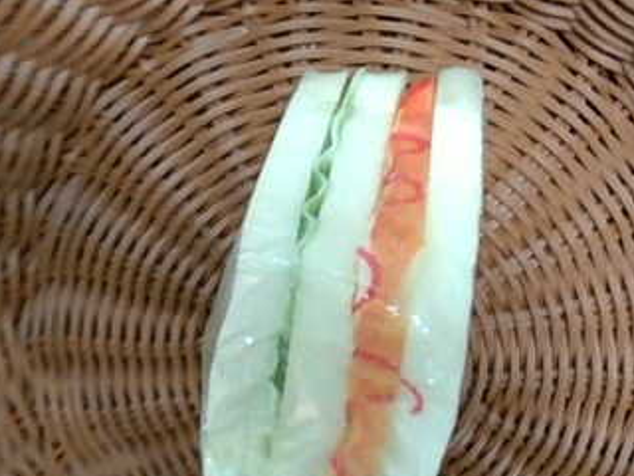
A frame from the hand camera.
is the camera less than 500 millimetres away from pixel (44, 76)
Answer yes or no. yes
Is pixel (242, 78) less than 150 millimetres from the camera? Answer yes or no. no
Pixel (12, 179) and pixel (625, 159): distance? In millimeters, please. 182 millimetres
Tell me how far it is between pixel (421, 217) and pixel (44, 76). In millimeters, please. Looks like 124 millimetres.
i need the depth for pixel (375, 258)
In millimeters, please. Roughly 157 millimetres.
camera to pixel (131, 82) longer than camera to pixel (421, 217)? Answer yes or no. yes
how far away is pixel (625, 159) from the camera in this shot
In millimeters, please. The camera is 224 millimetres from pixel (625, 159).
